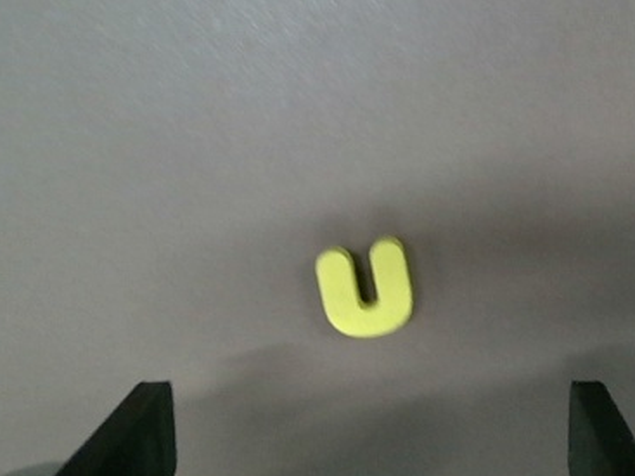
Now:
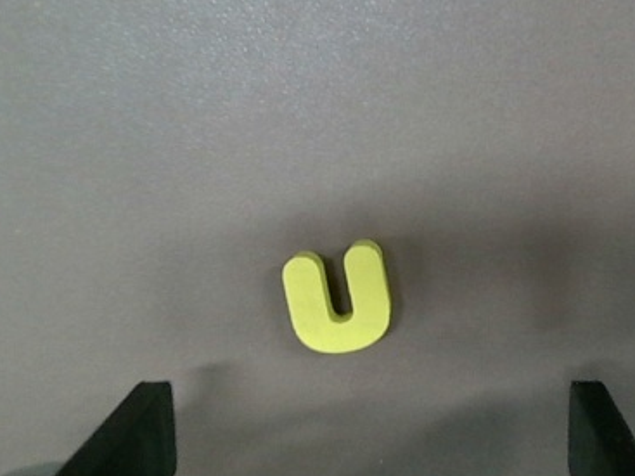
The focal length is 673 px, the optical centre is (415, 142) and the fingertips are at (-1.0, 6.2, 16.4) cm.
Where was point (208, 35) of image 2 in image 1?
[250, 55]
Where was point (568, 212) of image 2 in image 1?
[570, 212]
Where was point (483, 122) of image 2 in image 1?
[494, 132]
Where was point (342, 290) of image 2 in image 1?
[368, 281]
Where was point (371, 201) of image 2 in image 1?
[394, 202]
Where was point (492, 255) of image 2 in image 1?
[503, 250]
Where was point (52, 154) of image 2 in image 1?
[113, 161]
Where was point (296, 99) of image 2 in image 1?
[328, 113]
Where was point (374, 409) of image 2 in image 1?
[395, 387]
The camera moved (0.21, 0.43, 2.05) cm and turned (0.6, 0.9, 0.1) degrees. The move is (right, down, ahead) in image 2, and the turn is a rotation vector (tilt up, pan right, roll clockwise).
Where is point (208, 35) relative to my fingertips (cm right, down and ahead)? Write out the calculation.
Same point in image 1: (250, 55)
Lens distortion: small
Corrected for the turn = (250, 55) rotated by (-0.6, -0.9, -0.1) degrees = (239, 62)
Shift in x = 239 - 208 = 31 px
Pixels from centre = 239 - 415 = -176 px
Depth = (focal length × move right - pixels from centre × move ahead) / shift = (673 × 0.21 - (-176) × 2.05) / 31 = (141.33 - (-360.8)) / 31 = 502.13 / 31 = 16.2 cm
Right of the camera = (x - centre x) × depth / focal length = (208 - 415) × 16.2 / 673 = -5.0 cm
Down from the camera = (y - centre y) × depth / focal length = (35 - 142) × 16.2 / 673 = -2.6 cm
Offset = (right, down, depth) - fingertips = (-5.0, -2.6, 16.2) - (-1.0, 6.2, 16.4) = (-4.0, -8.8, -0.2) cm
If I closed now, would that point be between the fingertips? no
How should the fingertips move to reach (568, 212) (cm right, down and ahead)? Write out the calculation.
Same point in image 1: (570, 212)
Lens distortion: small
Corrected for the turn = (570, 212) rotated by (-0.6, -0.9, -0.1) degrees = (559, 219)
Shift in x = 559 - 568 = -9 px, too small to triangulate
Estimated depth ≈ 16.2 cm
Right of the camera = (x - centre x) × depth / focal length = (568 - 415) × 16.2 / 673 = 3.7 cm
Down from the camera = (y - centre y) × depth / focal length = (212 - 142) × 16.2 / 673 = 1.7 cm
Offset = (right, down, depth) - fingertips = (3.7, 1.7, 16.2) - (-1.0, 6.2, 16.4) = (4.7, -4.5, -0.2) cm
If I closed now, would that point be between the fingertips? no
